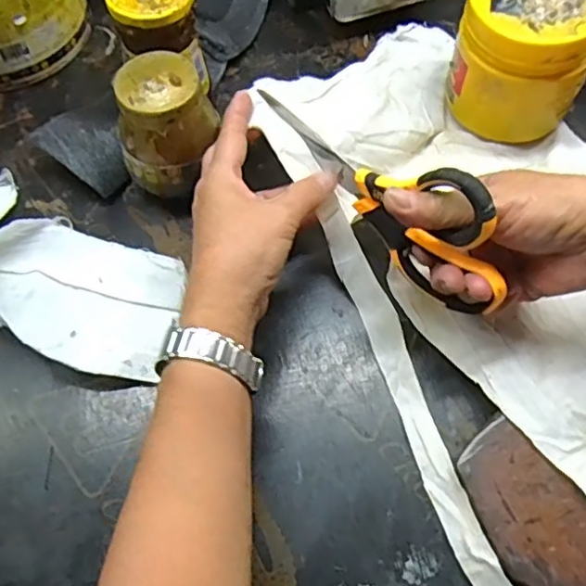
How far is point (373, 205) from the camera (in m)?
0.360
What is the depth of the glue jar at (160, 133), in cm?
43.3
